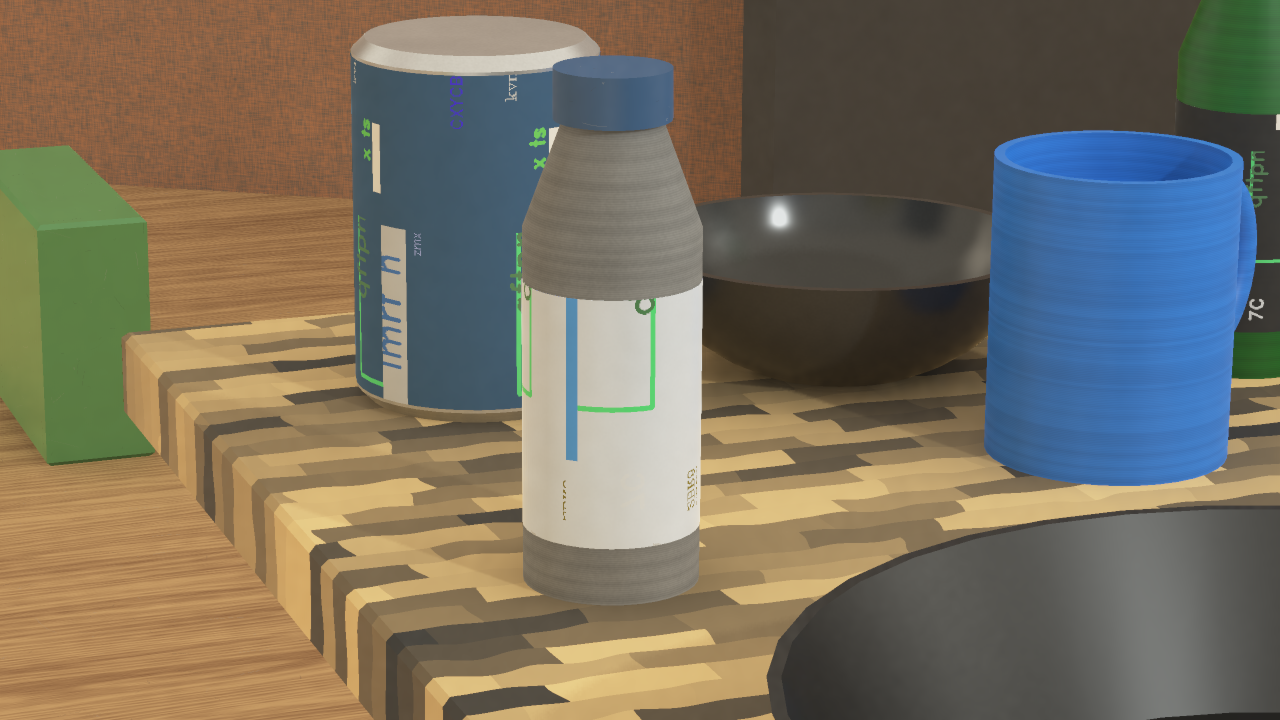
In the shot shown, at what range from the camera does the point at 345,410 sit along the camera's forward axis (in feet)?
3.342

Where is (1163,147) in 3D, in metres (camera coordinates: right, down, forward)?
(0.152, -0.062, 0.989)

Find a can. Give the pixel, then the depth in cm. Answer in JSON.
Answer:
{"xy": [448, 205], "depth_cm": 98.6}

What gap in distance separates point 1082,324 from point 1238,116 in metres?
0.128

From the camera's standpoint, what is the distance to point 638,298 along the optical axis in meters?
0.835

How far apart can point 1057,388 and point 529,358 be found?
17.5cm

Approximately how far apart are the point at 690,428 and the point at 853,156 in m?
2.695

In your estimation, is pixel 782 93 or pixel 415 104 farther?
pixel 782 93

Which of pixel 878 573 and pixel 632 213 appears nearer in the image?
pixel 878 573

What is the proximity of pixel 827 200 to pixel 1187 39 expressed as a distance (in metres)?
0.137

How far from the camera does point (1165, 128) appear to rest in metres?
3.659

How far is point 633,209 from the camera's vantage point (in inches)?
32.77

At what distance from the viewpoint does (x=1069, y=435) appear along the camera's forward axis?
3.123 feet

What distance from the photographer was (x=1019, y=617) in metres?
0.768

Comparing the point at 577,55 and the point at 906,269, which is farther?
the point at 906,269

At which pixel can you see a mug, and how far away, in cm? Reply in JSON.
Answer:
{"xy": [1115, 305], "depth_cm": 93.9}

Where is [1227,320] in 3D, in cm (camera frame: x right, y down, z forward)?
(16.5, -1.1, 95.8)

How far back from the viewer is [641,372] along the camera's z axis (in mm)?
841

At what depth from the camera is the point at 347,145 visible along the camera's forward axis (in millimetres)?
3912
